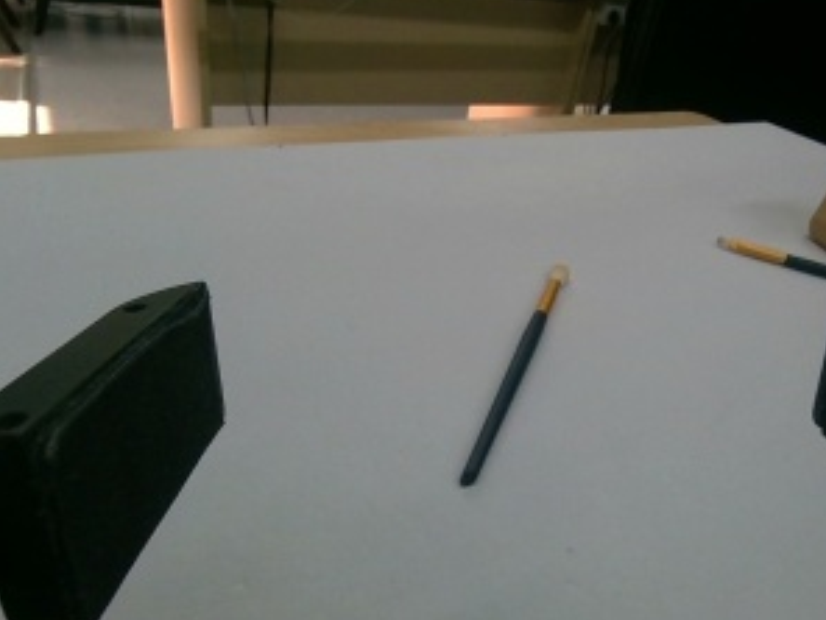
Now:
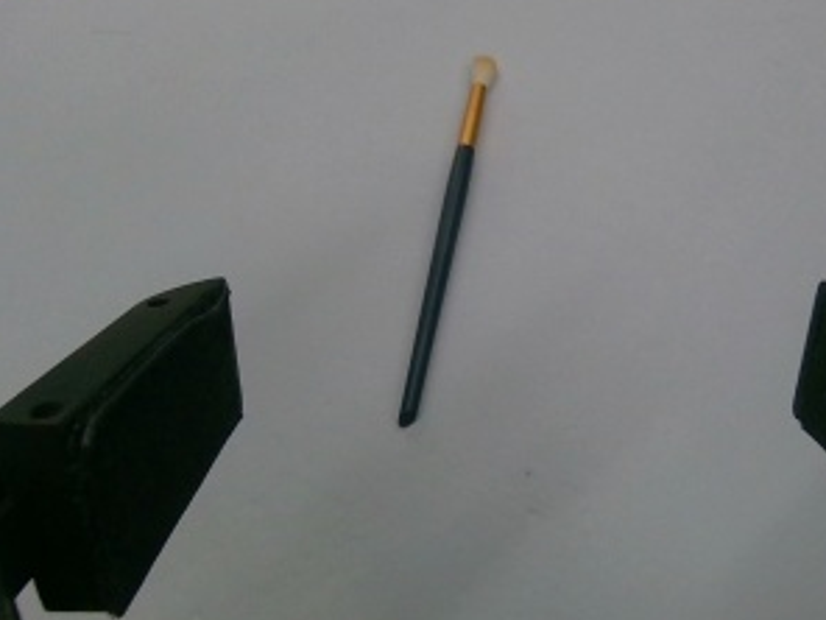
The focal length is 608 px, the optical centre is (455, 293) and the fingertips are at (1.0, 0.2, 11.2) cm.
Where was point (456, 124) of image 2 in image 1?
[534, 299]
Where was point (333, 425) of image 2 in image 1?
[400, 470]
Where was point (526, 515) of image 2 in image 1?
[564, 584]
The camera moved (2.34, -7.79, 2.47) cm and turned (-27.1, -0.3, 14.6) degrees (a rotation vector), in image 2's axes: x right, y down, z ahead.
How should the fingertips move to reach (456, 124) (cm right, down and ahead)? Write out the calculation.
Match in image 1: (534, 299)
Lens distortion: small
With the camera's turn undone = (534, 299) rotated by (27.1, 0.3, -14.6) degrees = (506, -32)
Parallax in y = -32 - 124 = -156 px
Pixels from centre = -32 - 293 = -325 px
Depth = (focal length * move down - pixels from centre * move ahead) / parallax = (608 * (-7.79) - (-325) * 2.47) / (-156) = (-4736.32 - (-802.75)) / (-156) = -3933.57 / (-156) = 25.2 cm
Right of the camera = (x - centre x) * depth / focal length = (456 - 455) * 25.2 / 608 = 0.0 cm
Down from the camera = (y - centre y) * depth / focal length = (124 - 293) * 25.2 / 608 = -7.0 cm
From the fingertips = (right, down, depth) - fingertips = (0.0, -7.0, 25.2) - (1.0, 0.2, 11.2) = (-1.0, -7.2, 14.0) cm
Between the fingers? no
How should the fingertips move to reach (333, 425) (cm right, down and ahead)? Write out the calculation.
Match in image 1: (400, 470)
Lens distortion: small
With the camera's turn undone = (400, 470) rotated by (27.1, 0.3, -14.6) degrees = (413, 187)
Parallax in y = 187 - 425 = -238 px
Pixels from centre = 187 - 293 = -106 px
Depth = (focal length * move down - pixels from centre * move ahead) / parallax = (608 * (-7.79) - (-106) * 2.47) / (-238) = (-4736.32 - (-261.82)) / (-238) = -4474.5 / (-238) = 18.8 cm
Right of the camera = (x - centre x) * depth / focal length = (333 - 455) * 18.8 / 608 = -3.8 cm
Down from the camera = (y - centre y) * depth / focal length = (425 - 293) * 18.8 / 608 = 4.1 cm
From the fingertips = (right, down, depth) - fingertips = (-3.8, 4.1, 18.8) - (1.0, 0.2, 11.2) = (-4.8, 3.9, 7.6) cm
Between the fingers? no
